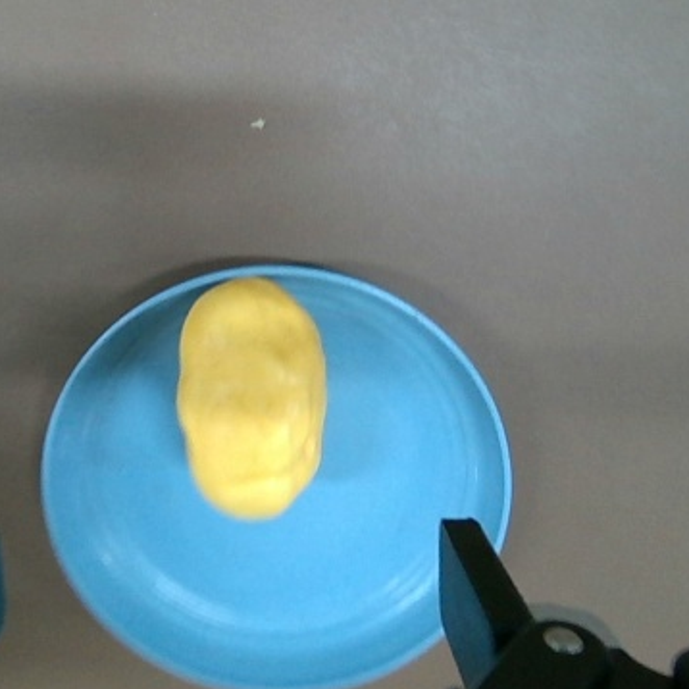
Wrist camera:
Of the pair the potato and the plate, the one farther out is the plate.
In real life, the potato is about nine centimetres long.
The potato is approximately six centimetres in width.
